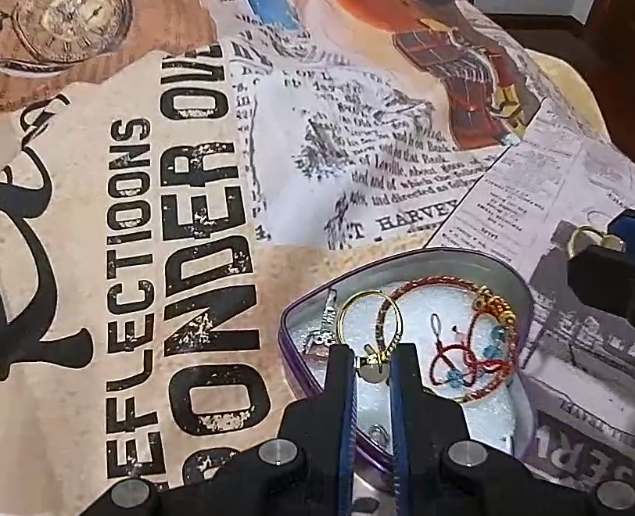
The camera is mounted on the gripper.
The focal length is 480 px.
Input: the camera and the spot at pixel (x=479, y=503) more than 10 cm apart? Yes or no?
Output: no
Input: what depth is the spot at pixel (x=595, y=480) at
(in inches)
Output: The camera is 6.0 in from the spot at pixel (x=595, y=480).
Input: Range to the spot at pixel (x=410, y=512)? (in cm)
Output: That's 7.1 cm.
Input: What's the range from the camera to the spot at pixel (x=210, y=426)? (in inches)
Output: The depth is 6.8 in.
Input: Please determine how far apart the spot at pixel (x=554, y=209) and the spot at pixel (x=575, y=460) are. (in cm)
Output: ~14.8 cm
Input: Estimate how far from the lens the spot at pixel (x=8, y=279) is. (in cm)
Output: It's roughly 18.5 cm from the lens.
